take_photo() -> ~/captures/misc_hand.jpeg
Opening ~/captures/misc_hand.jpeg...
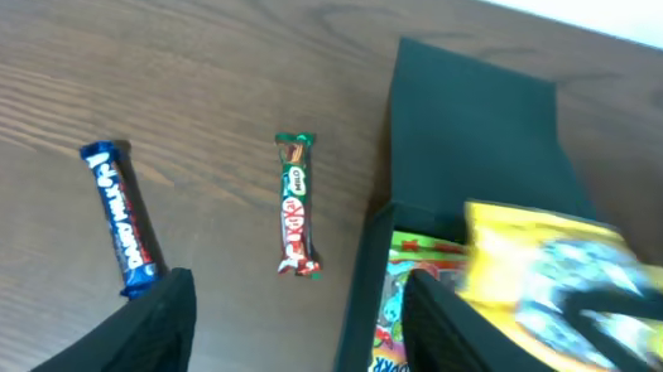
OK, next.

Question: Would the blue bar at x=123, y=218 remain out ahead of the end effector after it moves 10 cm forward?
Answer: Yes

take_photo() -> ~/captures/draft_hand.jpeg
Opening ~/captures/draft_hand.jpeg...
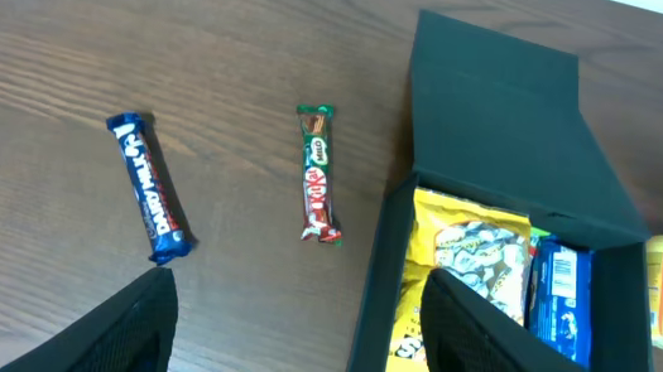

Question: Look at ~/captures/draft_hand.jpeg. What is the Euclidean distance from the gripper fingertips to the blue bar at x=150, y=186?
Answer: 28.7 cm

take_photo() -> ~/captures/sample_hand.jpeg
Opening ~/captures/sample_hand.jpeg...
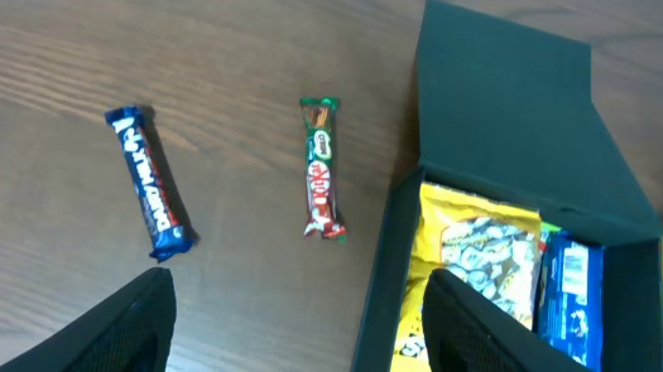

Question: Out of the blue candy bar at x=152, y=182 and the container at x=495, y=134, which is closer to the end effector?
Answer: The blue candy bar

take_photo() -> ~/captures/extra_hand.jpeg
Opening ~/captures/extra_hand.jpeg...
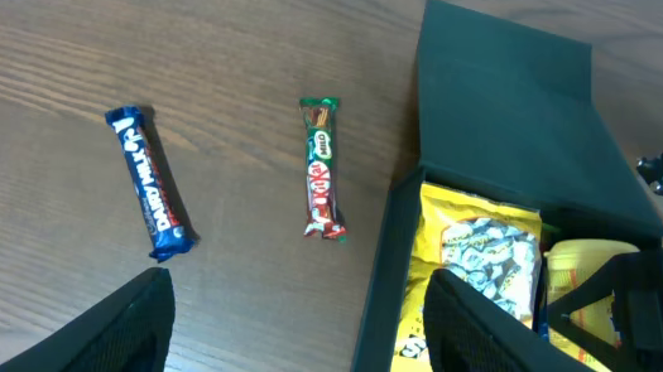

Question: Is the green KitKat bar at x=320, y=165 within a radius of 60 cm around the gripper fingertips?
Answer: Yes

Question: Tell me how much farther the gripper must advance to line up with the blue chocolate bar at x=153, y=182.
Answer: 22.8 cm

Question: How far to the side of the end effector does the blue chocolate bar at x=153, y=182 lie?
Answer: 12.1 cm left

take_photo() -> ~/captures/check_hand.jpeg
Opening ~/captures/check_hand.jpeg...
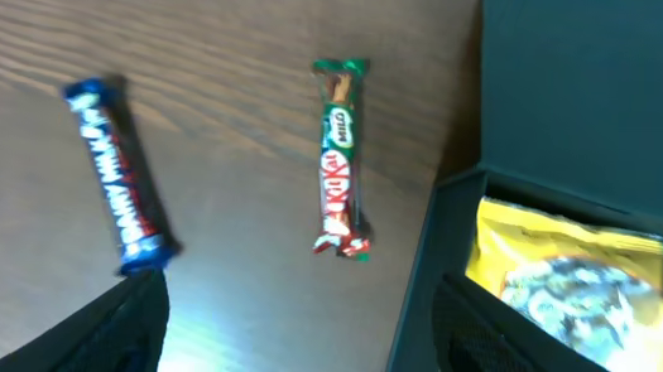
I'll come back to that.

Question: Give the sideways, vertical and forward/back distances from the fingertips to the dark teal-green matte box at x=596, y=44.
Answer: 21.3 cm right, 1.0 cm up, 22.0 cm forward

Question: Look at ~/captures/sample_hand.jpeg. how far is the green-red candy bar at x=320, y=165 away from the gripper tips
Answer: 27.3 cm

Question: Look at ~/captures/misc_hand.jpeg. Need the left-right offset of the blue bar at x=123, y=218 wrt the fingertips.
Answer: 14.6 cm left

